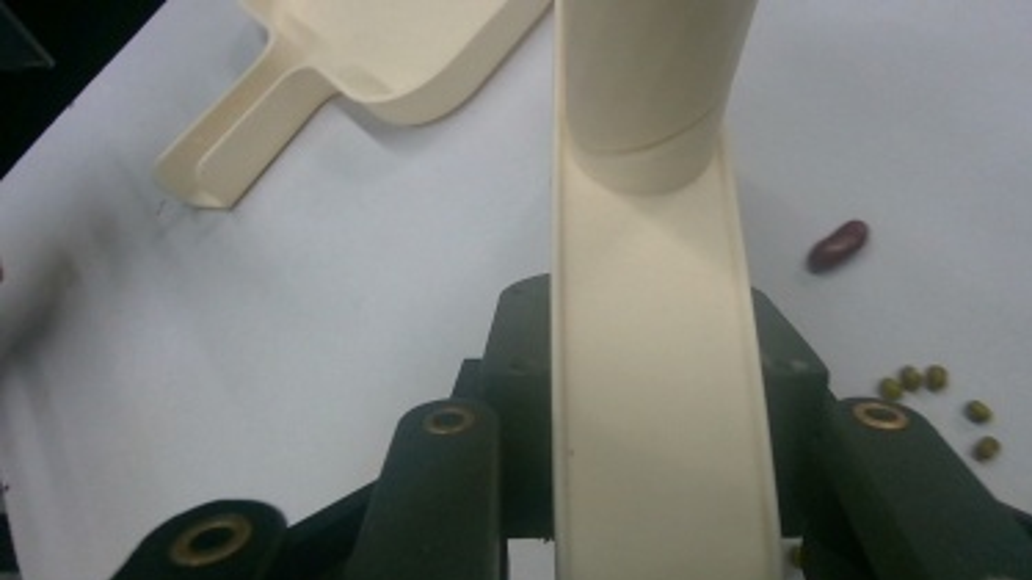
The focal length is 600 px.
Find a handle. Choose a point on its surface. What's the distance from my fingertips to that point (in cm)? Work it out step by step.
Where the fingertips would meet: pixel (631, 366), depth ≈ 11.2 cm
Handle: pixel (208, 167), depth ≈ 24.5 cm
Ahead = object depth - fingertip depth = 24.5 - 11.2 = 13.3 cm
Right of the fingertips ≈ -16.3 cm
Down from the fingertips ≈ -7.4 cm
Straight-line distance = sqrt(ahead^2 + right^2 + down^2) = sqrt(13.3^2 + (-16.3)^2 + (-7.4)^2) = 22.3 cm
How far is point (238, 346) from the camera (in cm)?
22.9
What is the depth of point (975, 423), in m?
0.129
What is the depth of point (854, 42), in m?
0.173
